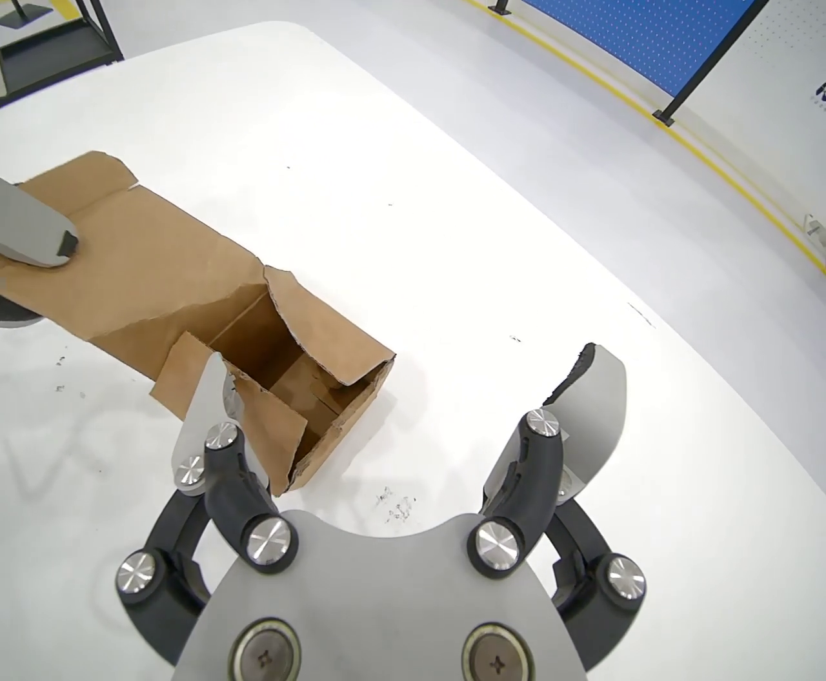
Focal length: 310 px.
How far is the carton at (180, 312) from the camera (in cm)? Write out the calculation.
True size ≈ 7.0 cm
Edge pixels: (138, 371), (233, 241)
Size in the image = √((233 − 138)² + (371 − 241)²) = 161 px
Distance = focal length × true size ÷ size in the image = 310 × 7.0 ÷ 161 = 13.5 cm
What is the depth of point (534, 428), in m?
0.07
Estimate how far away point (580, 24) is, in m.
1.74
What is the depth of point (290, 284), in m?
0.16
